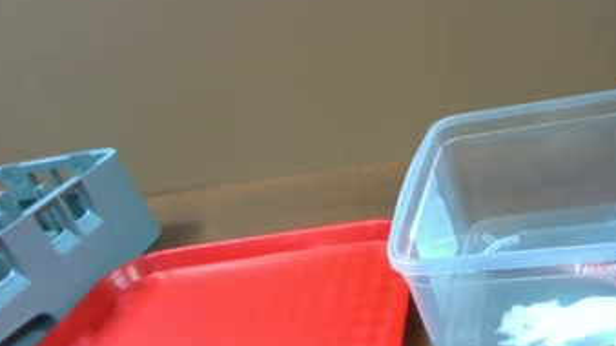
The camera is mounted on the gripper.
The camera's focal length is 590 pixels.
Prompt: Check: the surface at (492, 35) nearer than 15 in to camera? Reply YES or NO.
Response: NO

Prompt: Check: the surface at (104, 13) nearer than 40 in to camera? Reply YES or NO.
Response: YES

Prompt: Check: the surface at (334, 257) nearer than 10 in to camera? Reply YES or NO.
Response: NO

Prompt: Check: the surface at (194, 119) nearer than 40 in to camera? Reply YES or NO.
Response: YES

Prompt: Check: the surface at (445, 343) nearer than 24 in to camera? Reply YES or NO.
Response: YES

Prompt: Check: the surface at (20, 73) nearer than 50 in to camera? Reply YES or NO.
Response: YES

